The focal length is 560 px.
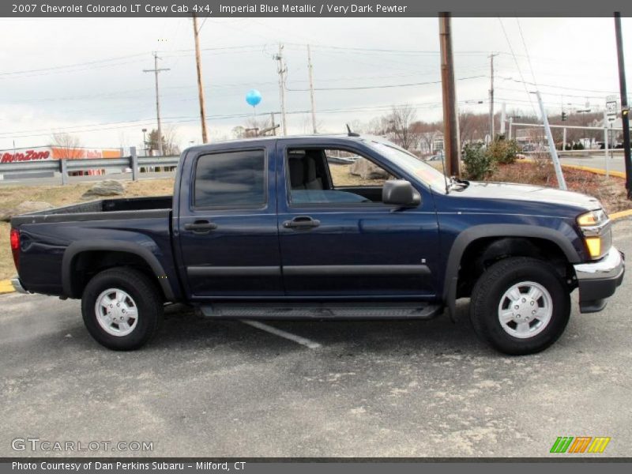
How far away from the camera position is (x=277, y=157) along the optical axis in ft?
15.8

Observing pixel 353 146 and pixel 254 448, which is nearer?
pixel 254 448

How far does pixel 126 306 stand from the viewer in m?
5.13

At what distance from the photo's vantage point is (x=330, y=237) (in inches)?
179

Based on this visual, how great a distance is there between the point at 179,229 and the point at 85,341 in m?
1.67

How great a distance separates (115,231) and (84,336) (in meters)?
1.36

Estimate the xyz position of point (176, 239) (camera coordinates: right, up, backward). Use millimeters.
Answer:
(-1205, -24, -4871)

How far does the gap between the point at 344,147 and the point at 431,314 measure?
1.55 meters

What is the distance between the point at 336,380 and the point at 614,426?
185cm

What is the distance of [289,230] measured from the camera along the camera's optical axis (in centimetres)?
462

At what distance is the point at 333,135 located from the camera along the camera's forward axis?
15.8 feet

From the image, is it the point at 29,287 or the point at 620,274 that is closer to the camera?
the point at 620,274

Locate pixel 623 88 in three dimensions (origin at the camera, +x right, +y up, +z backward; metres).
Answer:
(6.98, 3.38, -12.79)

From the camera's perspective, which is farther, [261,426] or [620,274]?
[620,274]

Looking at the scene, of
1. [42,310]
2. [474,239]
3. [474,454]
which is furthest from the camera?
[42,310]

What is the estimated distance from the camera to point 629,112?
13289 mm

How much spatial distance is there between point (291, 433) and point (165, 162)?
52.9 ft

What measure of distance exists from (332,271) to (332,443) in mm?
1573

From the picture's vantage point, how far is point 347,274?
15.0 feet

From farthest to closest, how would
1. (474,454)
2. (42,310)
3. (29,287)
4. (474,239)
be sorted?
(42,310) > (29,287) > (474,239) > (474,454)

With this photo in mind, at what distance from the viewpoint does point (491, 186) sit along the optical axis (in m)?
5.03

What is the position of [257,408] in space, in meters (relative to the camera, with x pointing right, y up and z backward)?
(-0.40, -1.17, -3.85)

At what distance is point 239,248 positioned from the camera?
4.74 m
